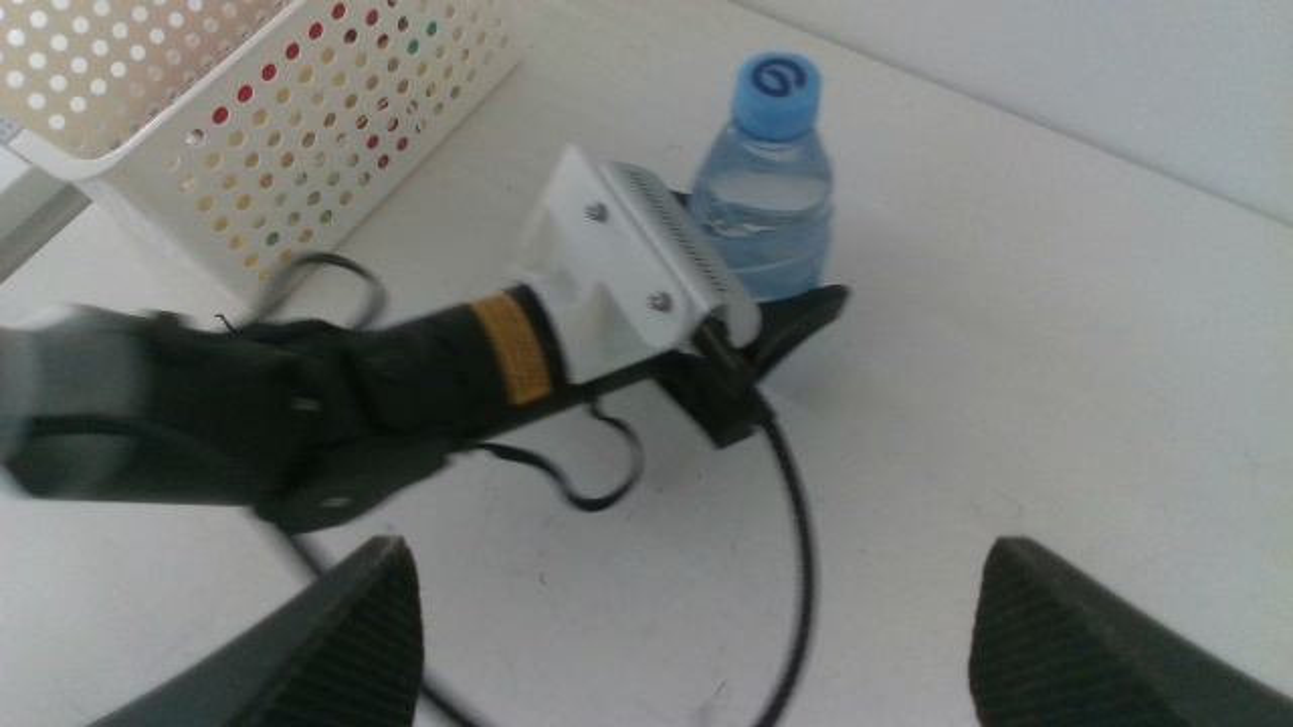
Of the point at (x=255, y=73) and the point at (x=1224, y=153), the point at (x=255, y=73) is higher.
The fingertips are 11.3 in off the table.
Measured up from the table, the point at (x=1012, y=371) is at 0.0 in.
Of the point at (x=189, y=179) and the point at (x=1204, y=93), the point at (x=1204, y=93) is lower.
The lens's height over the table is 16.0 in.
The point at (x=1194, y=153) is 0.7 in above the table.
